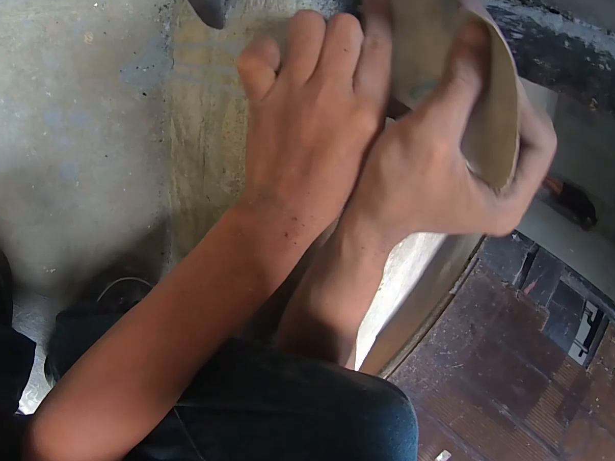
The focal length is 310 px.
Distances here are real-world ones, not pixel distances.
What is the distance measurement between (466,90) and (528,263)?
2.430ft

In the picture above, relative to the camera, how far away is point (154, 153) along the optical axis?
317 mm

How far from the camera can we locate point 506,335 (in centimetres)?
58.1

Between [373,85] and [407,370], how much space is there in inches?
25.43

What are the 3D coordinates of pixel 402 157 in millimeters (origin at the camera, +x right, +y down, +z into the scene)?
(43, -31, 133)

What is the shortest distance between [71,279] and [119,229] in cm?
10.0

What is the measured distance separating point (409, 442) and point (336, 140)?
0.170 meters

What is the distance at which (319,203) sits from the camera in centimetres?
17.5

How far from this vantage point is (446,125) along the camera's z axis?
11.8cm

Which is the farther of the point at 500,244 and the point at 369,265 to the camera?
the point at 500,244

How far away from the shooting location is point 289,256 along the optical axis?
184mm

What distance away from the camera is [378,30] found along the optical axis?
14.4 cm

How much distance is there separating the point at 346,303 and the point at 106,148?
28.2 centimetres

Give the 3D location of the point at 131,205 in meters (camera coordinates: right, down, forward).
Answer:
(-0.208, -0.027, 0.330)

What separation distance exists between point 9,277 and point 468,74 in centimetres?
45.7

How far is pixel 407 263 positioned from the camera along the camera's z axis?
0.462m

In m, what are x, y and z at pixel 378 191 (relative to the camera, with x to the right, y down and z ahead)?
(0.036, -0.019, 0.153)

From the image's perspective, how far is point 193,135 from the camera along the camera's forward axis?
0.867 ft

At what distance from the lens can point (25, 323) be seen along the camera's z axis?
29.2cm
